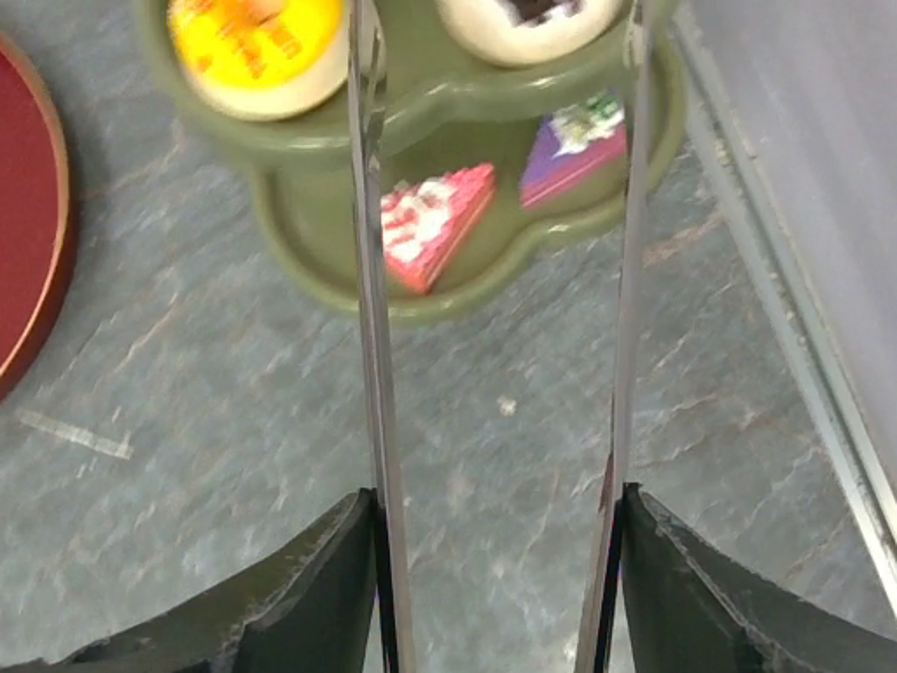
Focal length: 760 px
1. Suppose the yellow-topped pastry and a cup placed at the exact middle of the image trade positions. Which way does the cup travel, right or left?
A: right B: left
B: left
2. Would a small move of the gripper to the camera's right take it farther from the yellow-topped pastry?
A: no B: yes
B: yes
